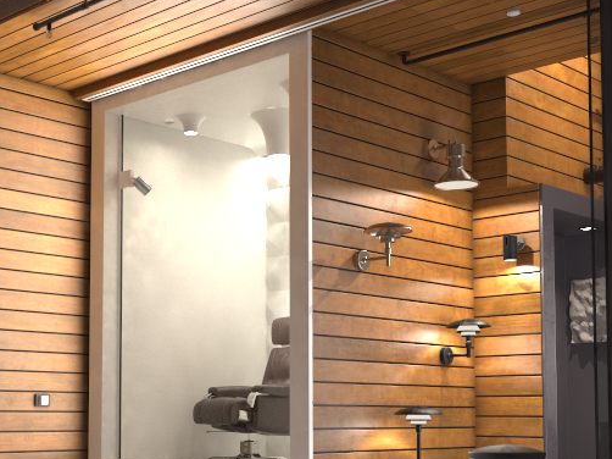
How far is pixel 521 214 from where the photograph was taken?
733 centimetres

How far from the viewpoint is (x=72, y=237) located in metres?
7.47

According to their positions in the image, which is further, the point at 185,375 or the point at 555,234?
the point at 555,234

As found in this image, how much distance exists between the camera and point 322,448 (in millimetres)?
6100

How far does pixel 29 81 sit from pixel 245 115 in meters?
1.52

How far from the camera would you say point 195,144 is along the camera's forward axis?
8.24 m

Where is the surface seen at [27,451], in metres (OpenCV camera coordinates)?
(-1.85, 1.47, 6.98)

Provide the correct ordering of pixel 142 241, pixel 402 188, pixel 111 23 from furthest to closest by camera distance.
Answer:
pixel 142 241
pixel 402 188
pixel 111 23

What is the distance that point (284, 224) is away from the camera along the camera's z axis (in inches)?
340

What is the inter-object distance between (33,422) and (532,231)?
3541mm

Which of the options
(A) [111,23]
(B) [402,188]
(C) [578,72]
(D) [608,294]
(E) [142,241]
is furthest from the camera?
(C) [578,72]

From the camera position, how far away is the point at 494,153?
753 centimetres

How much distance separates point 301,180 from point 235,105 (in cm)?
143

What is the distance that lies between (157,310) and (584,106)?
3522mm

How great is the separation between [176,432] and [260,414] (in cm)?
83

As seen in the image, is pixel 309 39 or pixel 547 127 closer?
pixel 309 39

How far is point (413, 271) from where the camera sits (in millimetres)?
6969

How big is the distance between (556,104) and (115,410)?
383 centimetres

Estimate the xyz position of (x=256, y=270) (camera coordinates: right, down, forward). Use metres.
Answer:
(-0.39, 0.33, 8.60)

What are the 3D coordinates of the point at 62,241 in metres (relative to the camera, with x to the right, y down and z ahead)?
(-1.68, 0.08, 7.40)

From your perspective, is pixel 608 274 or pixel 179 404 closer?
pixel 608 274

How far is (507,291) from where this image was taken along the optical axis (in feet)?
24.0

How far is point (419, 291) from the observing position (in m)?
7.00
